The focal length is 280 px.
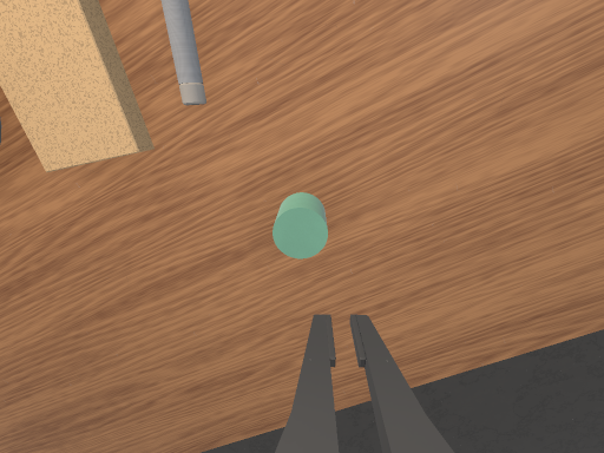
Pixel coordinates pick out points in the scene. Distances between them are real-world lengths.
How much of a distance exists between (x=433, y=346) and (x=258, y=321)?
18.0 centimetres

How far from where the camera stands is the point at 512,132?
214 mm

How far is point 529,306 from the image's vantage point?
271 mm

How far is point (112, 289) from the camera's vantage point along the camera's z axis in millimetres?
278

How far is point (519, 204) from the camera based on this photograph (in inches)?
9.24

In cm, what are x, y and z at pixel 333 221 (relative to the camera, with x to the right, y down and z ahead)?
(2.7, -0.5, 24.5)

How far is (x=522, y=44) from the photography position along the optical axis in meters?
0.19

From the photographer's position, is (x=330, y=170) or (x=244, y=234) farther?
(x=244, y=234)

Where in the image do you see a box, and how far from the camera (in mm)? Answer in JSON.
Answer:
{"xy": [67, 83], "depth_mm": 190}

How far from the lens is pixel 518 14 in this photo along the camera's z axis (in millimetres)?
188

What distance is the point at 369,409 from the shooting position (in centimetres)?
146.3

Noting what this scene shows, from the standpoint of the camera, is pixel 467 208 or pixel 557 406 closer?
pixel 467 208

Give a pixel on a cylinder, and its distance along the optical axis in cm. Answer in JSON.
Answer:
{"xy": [301, 225], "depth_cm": 20.3}

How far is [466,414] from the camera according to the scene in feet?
4.77

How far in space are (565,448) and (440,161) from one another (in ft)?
7.30

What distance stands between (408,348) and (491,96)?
0.24 m

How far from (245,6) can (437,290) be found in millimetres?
276

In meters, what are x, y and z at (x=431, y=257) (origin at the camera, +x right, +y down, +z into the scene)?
(0.116, 0.028, 0.255)

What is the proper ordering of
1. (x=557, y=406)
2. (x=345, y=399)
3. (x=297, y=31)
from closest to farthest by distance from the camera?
(x=297, y=31) → (x=345, y=399) → (x=557, y=406)
